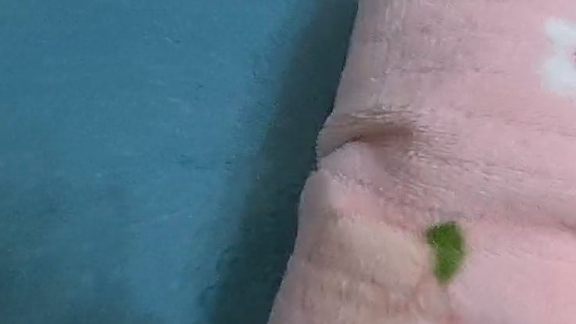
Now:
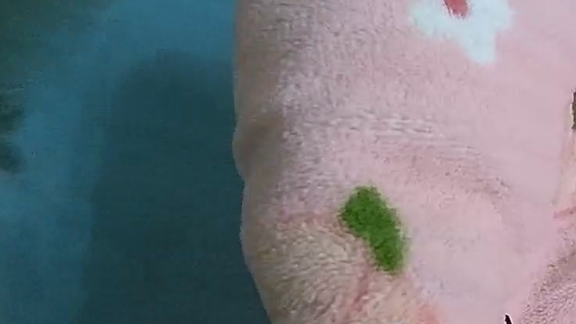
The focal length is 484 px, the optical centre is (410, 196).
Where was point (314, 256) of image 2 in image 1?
moved
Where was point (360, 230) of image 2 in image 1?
moved
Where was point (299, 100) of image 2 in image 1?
moved
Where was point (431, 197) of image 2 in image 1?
moved
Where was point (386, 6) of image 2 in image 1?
moved
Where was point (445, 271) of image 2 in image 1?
moved
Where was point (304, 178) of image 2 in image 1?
moved
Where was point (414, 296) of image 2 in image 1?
moved
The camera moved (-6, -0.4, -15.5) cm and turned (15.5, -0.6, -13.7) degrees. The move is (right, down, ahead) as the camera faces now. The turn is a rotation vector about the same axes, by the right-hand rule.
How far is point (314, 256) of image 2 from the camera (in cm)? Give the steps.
In image 1: it moved, so can't triangulate
Estimated depth ≈ 9.1 cm
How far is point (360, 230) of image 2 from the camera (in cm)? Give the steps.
In image 1: it moved, so can't triangulate
Estimated depth ≈ 9.3 cm
